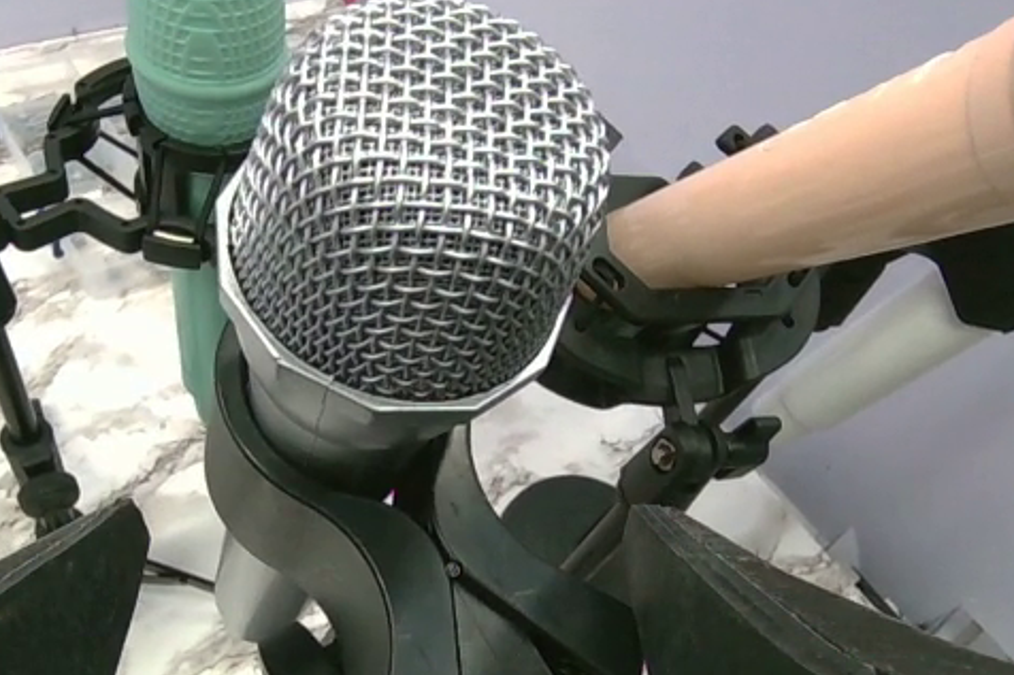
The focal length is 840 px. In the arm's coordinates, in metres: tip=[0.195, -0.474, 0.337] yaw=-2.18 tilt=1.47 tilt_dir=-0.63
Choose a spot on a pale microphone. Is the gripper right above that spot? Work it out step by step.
Pale microphone: at (980, 139)
Spot straight below the gripper: (388, 533)
Offset right in the image: about 0.087 m
Offset up in the image: about 0.051 m
Image right, in the arm's axes = (cos(yaw), sin(yaw)) = (cos(-2.18), sin(-2.18)) = (-0.572, -0.820)
Image up, in the arm's axes = (-sin(yaw), cos(yaw)) = (0.820, -0.572)
Move = offset right * image right + offset up * image up = 0.087 * (-0.572, -0.820) + 0.051 * (0.820, -0.572) = (-0.008, -0.101) m
Goal = tip + move = (0.195, -0.474) + (-0.008, -0.101) = (0.187, -0.575) m
Length of the move = sqrt((-0.008)^2 + (-0.101)^2) = 0.101 m
Lined up (within 0.02 m)? 0.101 >= 0.02, so no
